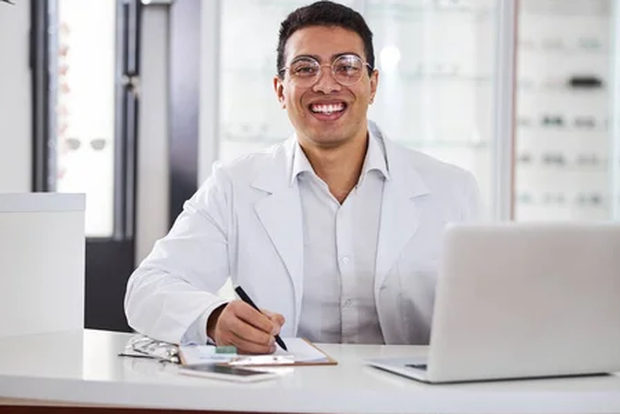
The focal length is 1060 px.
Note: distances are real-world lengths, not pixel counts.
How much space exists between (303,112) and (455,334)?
3.39 feet

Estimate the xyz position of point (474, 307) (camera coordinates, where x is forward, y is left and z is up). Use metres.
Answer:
(1.56, -0.24, -0.15)

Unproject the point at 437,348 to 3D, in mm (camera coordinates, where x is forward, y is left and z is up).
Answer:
(1589, -191, -211)

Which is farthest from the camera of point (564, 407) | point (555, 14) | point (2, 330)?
point (555, 14)

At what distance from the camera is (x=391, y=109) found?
4987 millimetres

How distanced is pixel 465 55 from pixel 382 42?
0.41m

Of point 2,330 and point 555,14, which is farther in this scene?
point 555,14

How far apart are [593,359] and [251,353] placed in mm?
594

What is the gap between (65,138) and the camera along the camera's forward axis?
4.59m

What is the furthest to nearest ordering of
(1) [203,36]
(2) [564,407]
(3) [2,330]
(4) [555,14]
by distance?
(4) [555,14] → (1) [203,36] → (3) [2,330] → (2) [564,407]

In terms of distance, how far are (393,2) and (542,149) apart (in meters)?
2.08

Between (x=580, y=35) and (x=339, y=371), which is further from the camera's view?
(x=580, y=35)

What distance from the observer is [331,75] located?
2.47 m

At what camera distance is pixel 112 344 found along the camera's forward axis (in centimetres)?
204

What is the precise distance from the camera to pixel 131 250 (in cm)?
465

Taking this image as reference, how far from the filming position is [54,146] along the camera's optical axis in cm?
458

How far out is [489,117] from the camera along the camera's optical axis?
488 centimetres

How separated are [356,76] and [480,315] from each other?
1.04m

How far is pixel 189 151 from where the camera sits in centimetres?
467

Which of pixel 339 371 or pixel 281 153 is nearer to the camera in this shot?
pixel 339 371

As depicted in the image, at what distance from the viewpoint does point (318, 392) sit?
1.57 metres

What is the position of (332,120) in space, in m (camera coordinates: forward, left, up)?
(2.48, -0.05, 0.20)

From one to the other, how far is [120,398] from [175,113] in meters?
3.12
